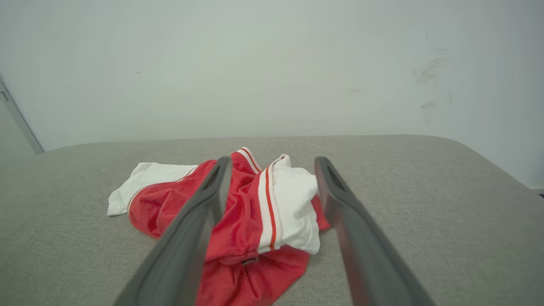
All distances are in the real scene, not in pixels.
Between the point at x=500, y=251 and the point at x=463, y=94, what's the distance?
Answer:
52.4 centimetres
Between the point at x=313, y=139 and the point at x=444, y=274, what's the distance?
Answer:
32.1 centimetres
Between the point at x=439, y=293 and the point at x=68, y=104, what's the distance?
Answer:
109.8 centimetres
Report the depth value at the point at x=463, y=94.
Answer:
55.5 centimetres
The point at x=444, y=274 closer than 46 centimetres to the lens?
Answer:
yes
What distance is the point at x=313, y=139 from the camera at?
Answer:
46.9 centimetres
